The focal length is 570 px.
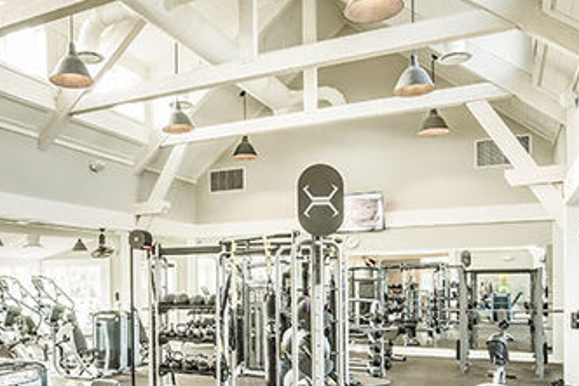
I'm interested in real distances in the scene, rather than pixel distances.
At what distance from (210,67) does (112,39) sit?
181 centimetres

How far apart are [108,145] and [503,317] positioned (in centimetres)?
678

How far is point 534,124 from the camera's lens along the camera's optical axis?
10496 millimetres

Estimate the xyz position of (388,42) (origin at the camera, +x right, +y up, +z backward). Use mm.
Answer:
(966, 1523, -6288)

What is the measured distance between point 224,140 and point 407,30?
6273mm

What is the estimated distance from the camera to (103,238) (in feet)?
35.1

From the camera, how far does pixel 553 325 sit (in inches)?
423

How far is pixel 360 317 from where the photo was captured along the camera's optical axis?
942cm

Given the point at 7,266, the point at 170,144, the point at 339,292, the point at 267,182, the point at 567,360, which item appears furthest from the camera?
the point at 7,266

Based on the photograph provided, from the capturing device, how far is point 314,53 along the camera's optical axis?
6668 mm

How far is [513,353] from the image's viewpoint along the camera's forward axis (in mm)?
10855

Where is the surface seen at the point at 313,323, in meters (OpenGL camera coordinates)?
(0.16, -1.03, -4.46)

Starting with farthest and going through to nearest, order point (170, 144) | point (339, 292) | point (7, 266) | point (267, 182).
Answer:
point (7, 266)
point (267, 182)
point (170, 144)
point (339, 292)

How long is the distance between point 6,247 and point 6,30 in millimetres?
10086

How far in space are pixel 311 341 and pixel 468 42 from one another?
4157mm

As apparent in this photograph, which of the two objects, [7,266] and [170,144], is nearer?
[170,144]

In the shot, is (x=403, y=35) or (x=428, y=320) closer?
(x=403, y=35)

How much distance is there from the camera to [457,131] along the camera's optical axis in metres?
11.0

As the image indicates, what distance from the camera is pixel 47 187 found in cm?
825

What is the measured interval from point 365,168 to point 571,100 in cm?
458

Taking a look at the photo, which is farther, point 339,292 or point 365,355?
point 365,355

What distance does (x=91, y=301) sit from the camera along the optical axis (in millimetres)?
15183

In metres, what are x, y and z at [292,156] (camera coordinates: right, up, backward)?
(-0.02, 0.72, -12.03)
